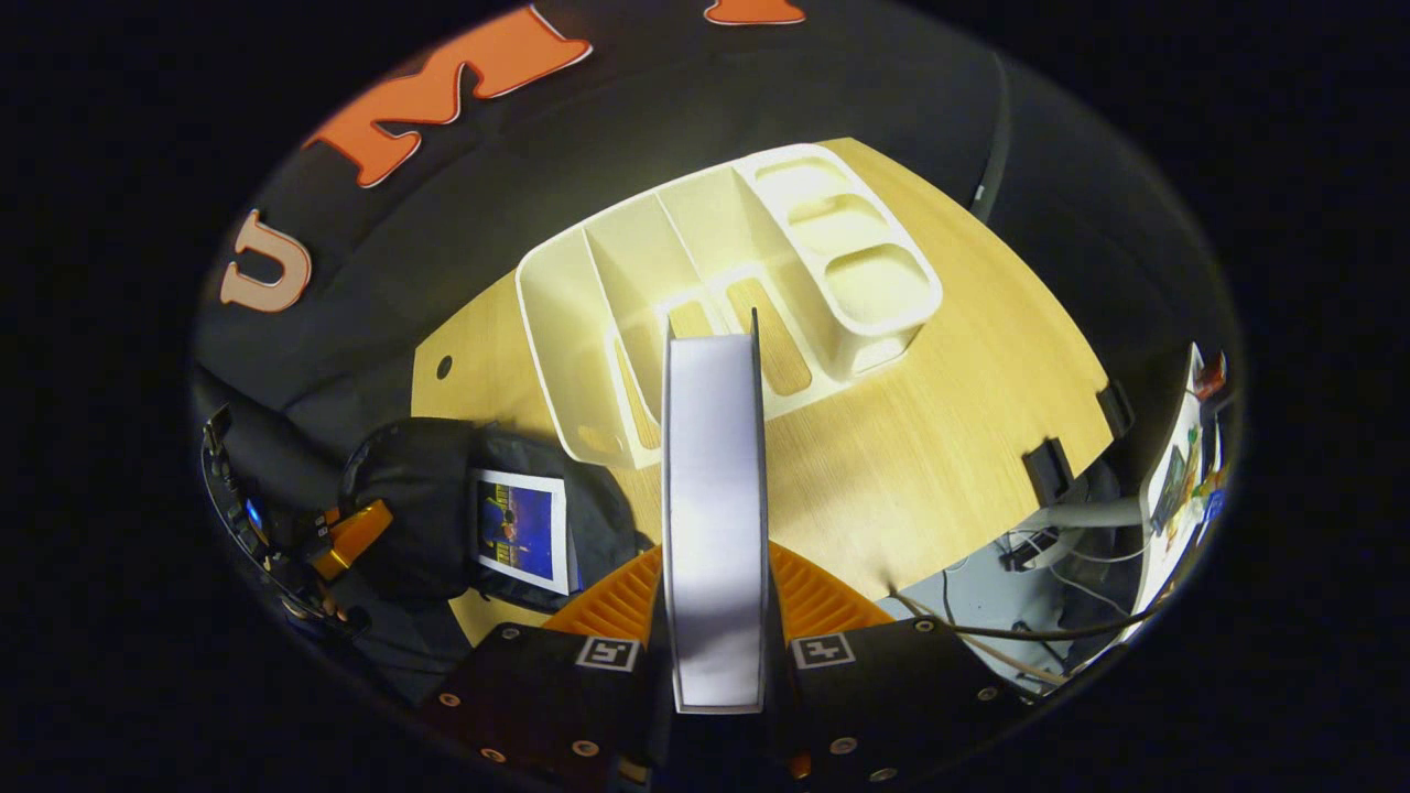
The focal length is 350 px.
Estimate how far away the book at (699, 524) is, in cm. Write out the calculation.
Actual size ≈ 3.1 cm
Edges: (663, 524), (766, 524)
Size in the image = 766 - 663 = 103 px
Distance from the camera = focal length * actual size / size in the image = 350 * 3.1 / 103 = 10.5 cm
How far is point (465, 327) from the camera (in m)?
0.602
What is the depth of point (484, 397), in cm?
51.9
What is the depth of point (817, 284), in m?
0.239
